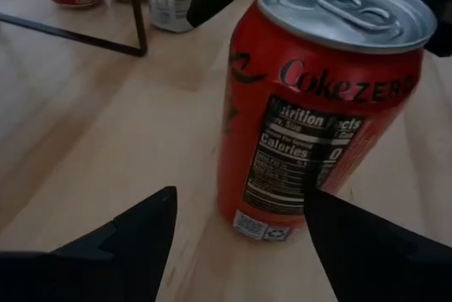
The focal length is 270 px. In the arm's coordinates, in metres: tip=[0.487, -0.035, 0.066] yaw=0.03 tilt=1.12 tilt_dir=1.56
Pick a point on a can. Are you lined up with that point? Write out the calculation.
Can: pixel (326, 59)
Where the gripper would land if it went straight down: (243, 200)
Offset right in the picture ≈ 0.013 m
Offset up in the picture ≈ 0.004 m
Picture right, in the arm's axes = (cos(yaw), sin(yaw)) = (cos(0.03), sin(0.03)) = (1.000, 0.030)
Picture up, in the arm's axes = (-sin(yaw), cos(yaw)) = (-0.030, 1.000)
Move = offset right × picture right + offset up × picture up = 0.013 × (1.000, 0.030) + 0.004 × (-0.030, 1.000) = (0.013, 0.004) m
New position = tip + move = (0.487, -0.035) + (0.013, 0.004) = (0.500, -0.031) m
Distance to move = √(0.013² + 0.004²) = 0.014 m
Lined up (within 0.02 m)? 0.014 < 0.02, so yes
